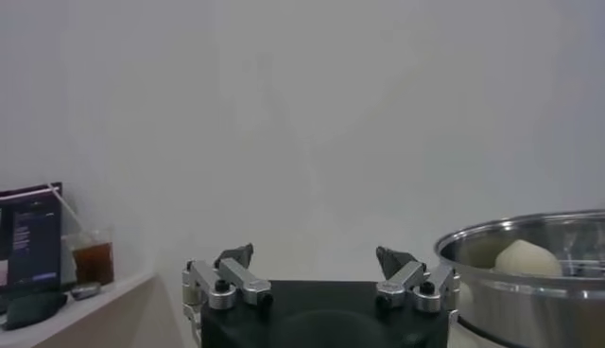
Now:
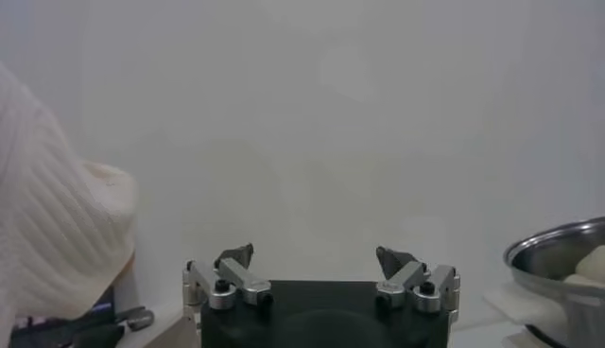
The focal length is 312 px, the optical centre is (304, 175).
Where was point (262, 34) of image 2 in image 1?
[233, 11]
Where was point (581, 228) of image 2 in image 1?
[504, 225]
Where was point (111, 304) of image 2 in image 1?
[56, 274]
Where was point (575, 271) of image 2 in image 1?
[495, 261]
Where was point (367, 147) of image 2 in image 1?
[327, 136]
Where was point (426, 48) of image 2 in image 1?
[392, 45]
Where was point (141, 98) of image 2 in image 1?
[101, 64]
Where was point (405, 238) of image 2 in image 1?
[355, 225]
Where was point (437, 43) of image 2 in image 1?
[402, 40]
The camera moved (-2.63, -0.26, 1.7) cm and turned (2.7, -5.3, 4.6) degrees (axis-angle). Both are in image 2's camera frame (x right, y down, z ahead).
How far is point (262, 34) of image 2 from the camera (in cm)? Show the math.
Match in image 1: (233, 11)
Lens distortion: small
With the camera's turn undone = (233, 11) rotated by (-2.7, 5.3, -4.6) degrees = (252, 37)
Shift in x = 252 - 262 = -10 px
Pixels from centre = 252 - 304 = -52 px
Depth = (focal length * move right - pixels from centre * move ahead) / shift = (312 * (-2.63) - (-52) * 1.7) / (-10) = (-820.56 - (-88.4)) / (-10) = -732.16 / (-10) = 73.2 cm
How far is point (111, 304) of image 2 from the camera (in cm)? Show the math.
Match in image 1: (56, 274)
Lens distortion: small
With the camera's turn undone = (56, 274) rotated by (-2.7, 5.3, -4.6) degrees = (105, 301)
Shift in x = 105 - 111 = -6 px, too small to triangulate
Depth by eye ≈ 74.0 cm
